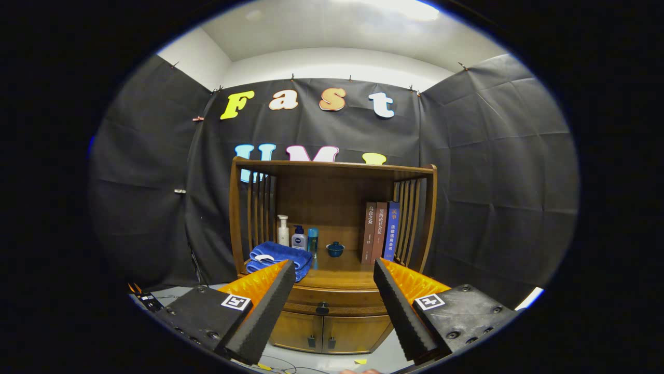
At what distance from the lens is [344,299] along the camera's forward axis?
39.0 cm

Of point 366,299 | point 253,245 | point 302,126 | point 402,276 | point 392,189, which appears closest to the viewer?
point 402,276

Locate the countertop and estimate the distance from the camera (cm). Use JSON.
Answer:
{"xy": [337, 275], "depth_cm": 49.3}

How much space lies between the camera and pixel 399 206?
0.603 metres

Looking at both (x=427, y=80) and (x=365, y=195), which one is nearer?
(x=365, y=195)

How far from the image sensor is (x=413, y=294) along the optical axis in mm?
75

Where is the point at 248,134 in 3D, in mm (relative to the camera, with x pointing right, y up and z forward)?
(-658, 505, 1078)

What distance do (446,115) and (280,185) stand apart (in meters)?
1.253

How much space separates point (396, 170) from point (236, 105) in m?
1.439

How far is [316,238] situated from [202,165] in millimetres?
1158

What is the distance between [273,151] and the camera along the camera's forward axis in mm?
1089

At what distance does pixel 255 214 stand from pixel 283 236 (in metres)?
0.149

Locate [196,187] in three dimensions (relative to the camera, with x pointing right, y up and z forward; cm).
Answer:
(-110.2, 5.4, 100.2)

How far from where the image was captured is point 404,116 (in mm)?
1161

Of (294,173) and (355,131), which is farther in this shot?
(355,131)

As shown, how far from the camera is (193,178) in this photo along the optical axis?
3.249ft

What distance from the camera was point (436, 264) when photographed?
0.868 metres

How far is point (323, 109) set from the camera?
1126 millimetres
